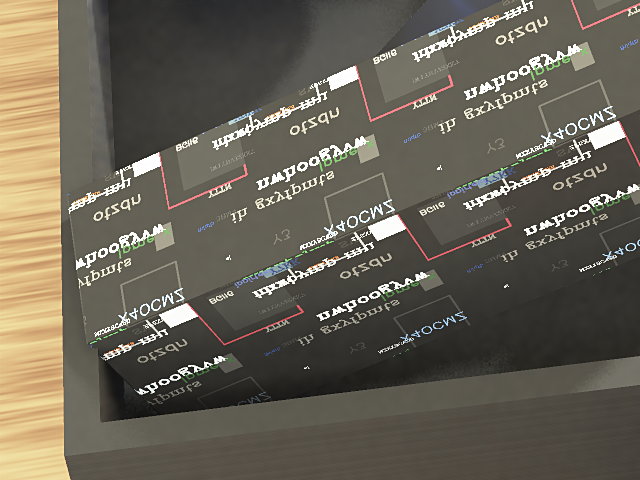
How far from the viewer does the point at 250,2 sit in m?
0.826

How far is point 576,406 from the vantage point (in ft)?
1.886

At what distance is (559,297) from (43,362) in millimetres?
192

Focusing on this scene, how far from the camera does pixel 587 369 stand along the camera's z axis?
0.576 meters

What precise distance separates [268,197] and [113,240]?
56mm

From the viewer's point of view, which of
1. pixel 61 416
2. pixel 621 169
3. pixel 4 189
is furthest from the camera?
pixel 4 189

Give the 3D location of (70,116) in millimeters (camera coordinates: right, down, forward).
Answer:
(-90, -44, 673)

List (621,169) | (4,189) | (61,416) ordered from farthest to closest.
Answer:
1. (4,189)
2. (61,416)
3. (621,169)

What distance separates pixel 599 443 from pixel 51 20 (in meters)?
0.357

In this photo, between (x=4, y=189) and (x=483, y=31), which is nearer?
(x=483, y=31)

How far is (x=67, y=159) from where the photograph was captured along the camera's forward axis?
65.7 centimetres

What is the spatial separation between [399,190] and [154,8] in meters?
0.285

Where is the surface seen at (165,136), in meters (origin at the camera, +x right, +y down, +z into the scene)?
(-0.063, -0.043, 0.769)

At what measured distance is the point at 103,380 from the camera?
0.600 meters

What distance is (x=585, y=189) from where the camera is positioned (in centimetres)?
57.8

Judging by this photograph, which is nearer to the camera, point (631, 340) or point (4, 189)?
point (631, 340)

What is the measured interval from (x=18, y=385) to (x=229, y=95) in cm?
16.7

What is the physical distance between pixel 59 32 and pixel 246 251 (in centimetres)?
16.4

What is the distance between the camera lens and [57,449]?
0.663 metres

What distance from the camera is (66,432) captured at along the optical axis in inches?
22.52

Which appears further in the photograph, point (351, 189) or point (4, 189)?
point (4, 189)

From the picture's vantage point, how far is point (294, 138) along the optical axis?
60.3 cm

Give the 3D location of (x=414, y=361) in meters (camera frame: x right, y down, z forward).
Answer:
(0.034, 0.044, 0.677)
